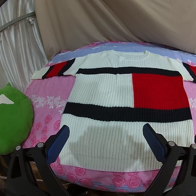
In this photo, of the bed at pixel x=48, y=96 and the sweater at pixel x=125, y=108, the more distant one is the bed.
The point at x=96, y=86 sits 31.8 centimetres from the camera.
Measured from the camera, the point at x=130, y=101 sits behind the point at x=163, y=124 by 6.4 centimetres.
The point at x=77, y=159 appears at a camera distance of 19.2 centimetres.
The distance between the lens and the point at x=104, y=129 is 23.0 centimetres.
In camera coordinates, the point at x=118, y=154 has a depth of 18.2 centimetres.
